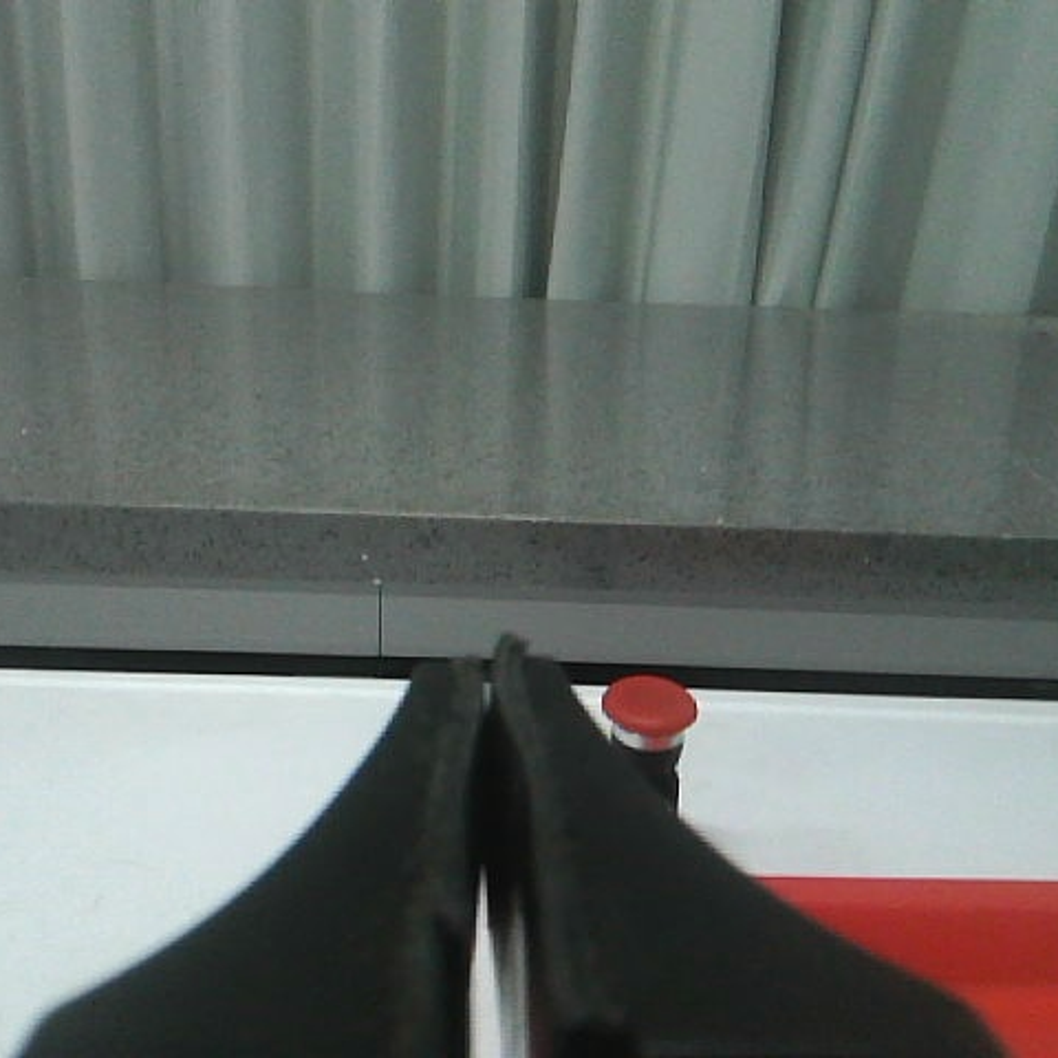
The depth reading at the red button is 17 inches.
